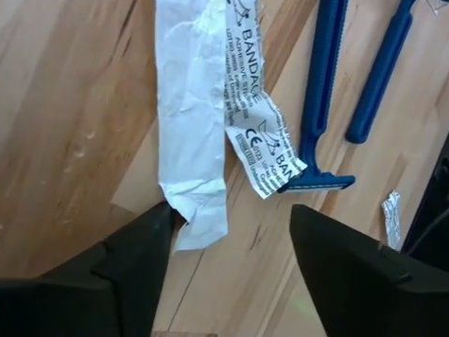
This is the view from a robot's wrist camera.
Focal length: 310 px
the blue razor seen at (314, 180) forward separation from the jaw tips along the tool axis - 1in
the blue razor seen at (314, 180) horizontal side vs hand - right
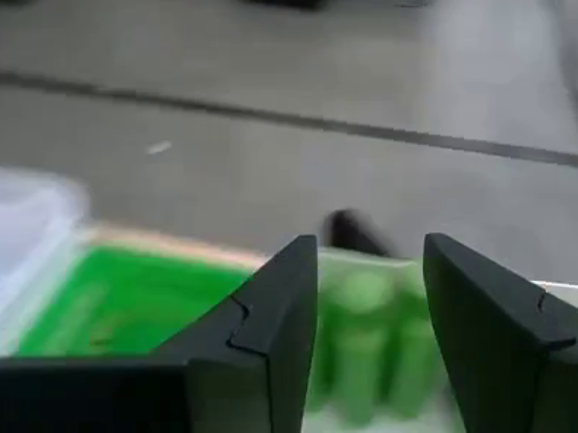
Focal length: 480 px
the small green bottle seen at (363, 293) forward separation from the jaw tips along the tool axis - 3in
